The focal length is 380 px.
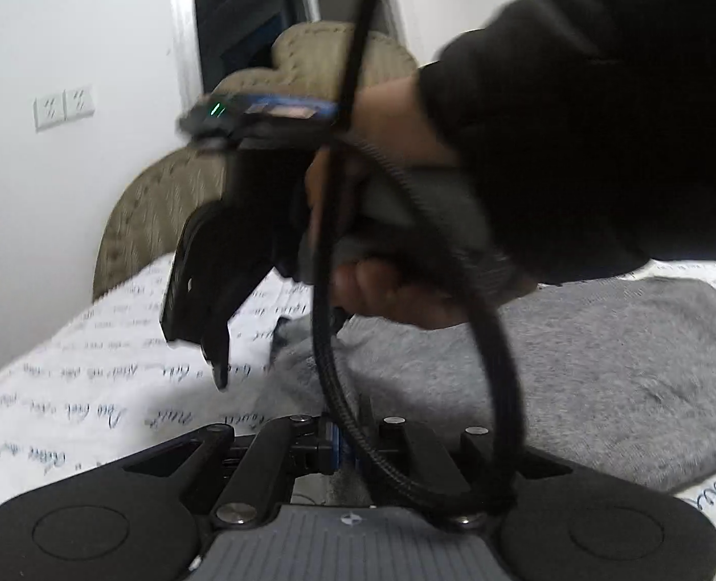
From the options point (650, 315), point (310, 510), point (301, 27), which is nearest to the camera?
point (310, 510)

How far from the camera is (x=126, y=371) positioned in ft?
1.012

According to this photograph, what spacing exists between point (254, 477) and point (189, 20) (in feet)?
4.320

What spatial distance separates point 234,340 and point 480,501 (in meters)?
0.325

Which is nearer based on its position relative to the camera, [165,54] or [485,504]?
[485,504]

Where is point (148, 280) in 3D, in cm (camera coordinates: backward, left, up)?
(-61.8, 38.0, 2.3)

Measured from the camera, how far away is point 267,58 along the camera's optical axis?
3.663ft

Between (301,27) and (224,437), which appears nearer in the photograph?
(224,437)

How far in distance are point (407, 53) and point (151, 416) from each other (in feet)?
5.914

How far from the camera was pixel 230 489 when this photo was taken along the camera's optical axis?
0.064 metres

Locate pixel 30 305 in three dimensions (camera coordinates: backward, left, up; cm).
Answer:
(-67.4, 79.9, -2.0)

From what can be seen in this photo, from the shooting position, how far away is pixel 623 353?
0.222 m

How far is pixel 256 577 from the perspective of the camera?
4.1 cm

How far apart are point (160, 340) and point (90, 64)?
0.905m

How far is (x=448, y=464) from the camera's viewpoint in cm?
7.7

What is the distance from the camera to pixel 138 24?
0.764 meters

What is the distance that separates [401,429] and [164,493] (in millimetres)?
65

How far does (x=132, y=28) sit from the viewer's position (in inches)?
29.71

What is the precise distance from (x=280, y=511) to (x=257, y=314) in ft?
1.215

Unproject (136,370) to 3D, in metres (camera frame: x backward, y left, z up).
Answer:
(-0.309, 0.209, -0.073)

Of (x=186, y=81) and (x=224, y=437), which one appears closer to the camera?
(x=224, y=437)

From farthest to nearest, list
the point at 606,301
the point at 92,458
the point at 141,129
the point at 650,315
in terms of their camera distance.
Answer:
the point at 141,129 > the point at 606,301 > the point at 650,315 > the point at 92,458

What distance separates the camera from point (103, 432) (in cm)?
21.9
